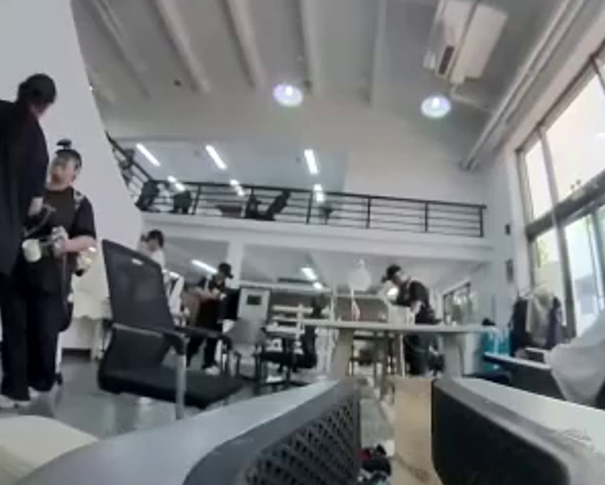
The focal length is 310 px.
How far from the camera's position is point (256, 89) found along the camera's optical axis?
19.510ft

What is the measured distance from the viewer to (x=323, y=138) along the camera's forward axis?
5759 millimetres

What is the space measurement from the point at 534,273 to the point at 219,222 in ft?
18.48

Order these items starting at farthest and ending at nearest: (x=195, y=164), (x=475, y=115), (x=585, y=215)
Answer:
1. (x=195, y=164)
2. (x=475, y=115)
3. (x=585, y=215)

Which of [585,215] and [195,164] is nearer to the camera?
[585,215]

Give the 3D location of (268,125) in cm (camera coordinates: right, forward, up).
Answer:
(-70.9, 587.4, 222.9)

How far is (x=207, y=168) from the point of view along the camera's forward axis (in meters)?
6.41

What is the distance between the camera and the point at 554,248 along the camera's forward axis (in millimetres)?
3571

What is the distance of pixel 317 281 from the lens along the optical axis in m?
6.34

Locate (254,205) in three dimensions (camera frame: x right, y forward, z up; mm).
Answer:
(-939, 6119, 706)

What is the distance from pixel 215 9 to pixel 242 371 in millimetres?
5510

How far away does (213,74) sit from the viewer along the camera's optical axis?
592.5 cm

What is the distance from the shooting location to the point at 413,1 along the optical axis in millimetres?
3616

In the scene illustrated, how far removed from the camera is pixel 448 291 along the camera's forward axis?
5906 mm

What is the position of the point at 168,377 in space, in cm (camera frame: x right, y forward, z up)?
(-53.0, 116.2, -51.0)

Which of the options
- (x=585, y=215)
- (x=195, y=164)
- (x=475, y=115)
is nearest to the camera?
(x=585, y=215)

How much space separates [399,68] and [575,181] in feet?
11.60

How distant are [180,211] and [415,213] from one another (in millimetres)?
4614

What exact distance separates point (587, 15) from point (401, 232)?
14.678 feet

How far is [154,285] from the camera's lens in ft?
4.84

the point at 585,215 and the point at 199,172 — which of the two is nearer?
the point at 585,215

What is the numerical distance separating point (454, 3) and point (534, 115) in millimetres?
2232
